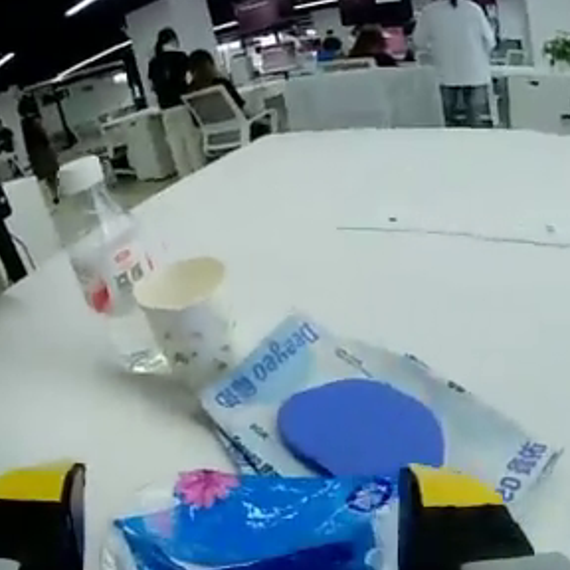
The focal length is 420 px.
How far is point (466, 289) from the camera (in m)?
0.334
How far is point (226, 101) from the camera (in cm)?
280.9
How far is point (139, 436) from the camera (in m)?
0.279
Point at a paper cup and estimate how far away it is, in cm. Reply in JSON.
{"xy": [163, 291], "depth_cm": 30.7}
